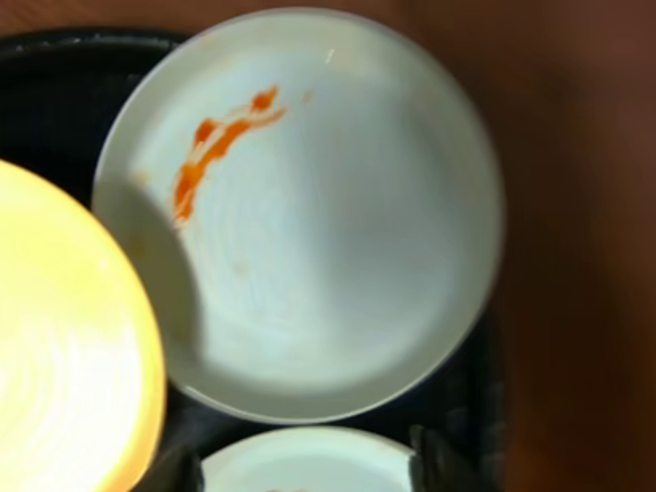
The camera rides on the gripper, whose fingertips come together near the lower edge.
depth at the tray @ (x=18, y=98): 9.6 inches.
the tray lateral offset from the fingertips: Left by 5.1 inches.
tool-frame up/down offset to the tray: Up by 2.0 inches.
